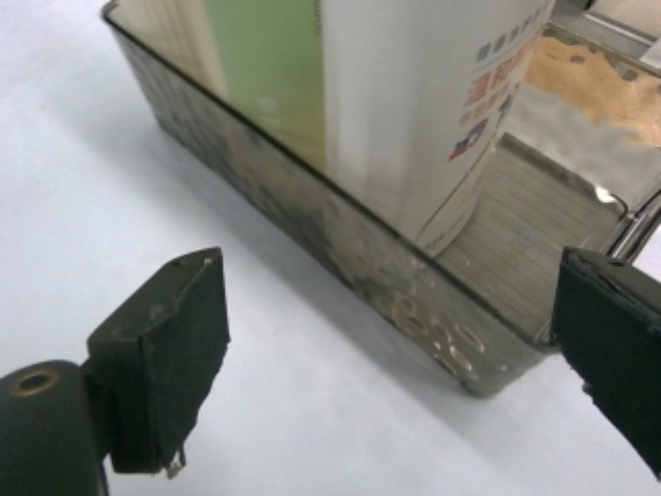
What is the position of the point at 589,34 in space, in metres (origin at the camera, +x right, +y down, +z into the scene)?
(0.792, -0.654, 1.326)

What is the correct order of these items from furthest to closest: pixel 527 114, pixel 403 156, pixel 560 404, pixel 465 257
pixel 527 114 → pixel 465 257 → pixel 560 404 → pixel 403 156

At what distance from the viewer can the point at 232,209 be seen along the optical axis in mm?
257

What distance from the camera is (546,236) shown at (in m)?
0.242

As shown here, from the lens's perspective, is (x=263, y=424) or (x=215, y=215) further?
(x=215, y=215)

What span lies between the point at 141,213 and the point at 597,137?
0.258 m

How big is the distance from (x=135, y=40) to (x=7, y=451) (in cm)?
21.3

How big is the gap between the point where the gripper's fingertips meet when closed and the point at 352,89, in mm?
61

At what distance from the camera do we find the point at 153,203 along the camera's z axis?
10.29 inches

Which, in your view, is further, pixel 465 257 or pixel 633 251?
pixel 465 257

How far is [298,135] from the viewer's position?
190 millimetres

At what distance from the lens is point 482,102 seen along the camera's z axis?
14.2cm

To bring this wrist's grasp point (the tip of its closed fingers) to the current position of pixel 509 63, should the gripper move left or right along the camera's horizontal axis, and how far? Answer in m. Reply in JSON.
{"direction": "right", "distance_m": 0.041}

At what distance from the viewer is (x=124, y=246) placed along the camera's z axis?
9.75 inches

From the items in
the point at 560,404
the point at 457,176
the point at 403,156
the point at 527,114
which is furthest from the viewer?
the point at 527,114

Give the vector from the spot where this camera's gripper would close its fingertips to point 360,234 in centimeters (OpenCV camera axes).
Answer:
(-0.2, -1.2, 6.3)

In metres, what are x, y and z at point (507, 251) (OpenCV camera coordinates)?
(0.096, 0.002, 0.239)

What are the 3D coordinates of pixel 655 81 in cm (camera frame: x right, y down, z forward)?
(15.2, -7.8, 20.2)

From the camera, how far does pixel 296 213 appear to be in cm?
21.4

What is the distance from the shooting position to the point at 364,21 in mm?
117

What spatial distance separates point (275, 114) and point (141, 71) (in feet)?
0.335

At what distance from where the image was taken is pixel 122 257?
0.244 m

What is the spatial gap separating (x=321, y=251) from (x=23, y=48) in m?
0.288

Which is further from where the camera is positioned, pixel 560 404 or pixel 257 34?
pixel 560 404

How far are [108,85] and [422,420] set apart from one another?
0.963ft

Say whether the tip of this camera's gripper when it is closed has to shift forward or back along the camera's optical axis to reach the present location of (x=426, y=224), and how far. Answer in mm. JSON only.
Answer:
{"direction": "forward", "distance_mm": 76}

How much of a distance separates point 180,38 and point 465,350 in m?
0.188
